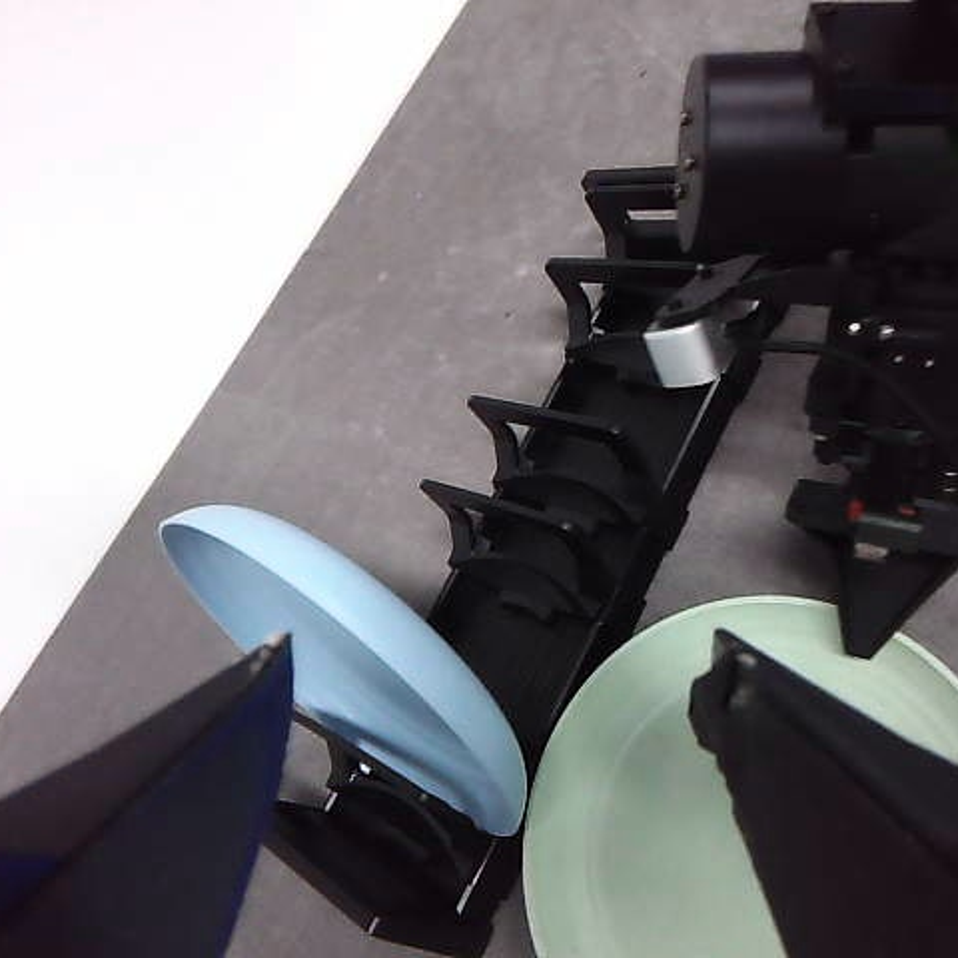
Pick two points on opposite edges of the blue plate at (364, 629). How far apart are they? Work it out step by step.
True size ≈ 18.3 cm
Edges: (186, 511), (524, 807)
Apparent size = √((524 - 186)² + (807 - 511)²) = 449 px
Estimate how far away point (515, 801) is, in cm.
37.5
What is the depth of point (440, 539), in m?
0.562
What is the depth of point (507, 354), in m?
0.607
